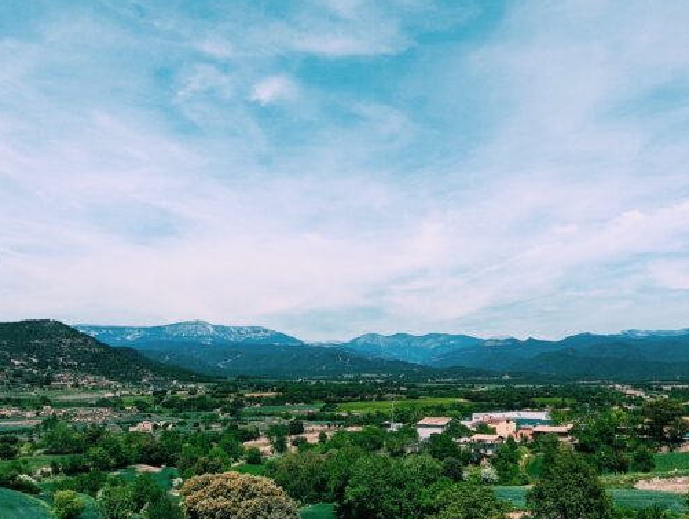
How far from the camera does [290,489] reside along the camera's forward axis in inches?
2330

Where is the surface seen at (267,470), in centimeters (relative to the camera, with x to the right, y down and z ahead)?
(-811, 2427, 6499)

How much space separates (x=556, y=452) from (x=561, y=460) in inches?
892

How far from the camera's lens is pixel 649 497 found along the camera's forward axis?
156 feet

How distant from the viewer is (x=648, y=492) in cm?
5083

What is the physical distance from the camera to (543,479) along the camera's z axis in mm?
37128

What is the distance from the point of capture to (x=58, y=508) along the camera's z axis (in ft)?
164

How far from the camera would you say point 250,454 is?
78755 millimetres

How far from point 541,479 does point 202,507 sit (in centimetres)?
2368

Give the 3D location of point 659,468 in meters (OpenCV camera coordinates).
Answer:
(37.85, 25.33, 62.98)

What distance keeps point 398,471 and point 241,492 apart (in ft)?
59.4

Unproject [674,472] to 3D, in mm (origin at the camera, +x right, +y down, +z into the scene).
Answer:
(37559, 24455, 59387)

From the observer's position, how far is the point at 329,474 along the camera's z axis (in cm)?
5942

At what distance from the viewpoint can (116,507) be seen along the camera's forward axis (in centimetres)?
4789

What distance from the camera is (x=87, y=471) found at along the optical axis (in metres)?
73.1
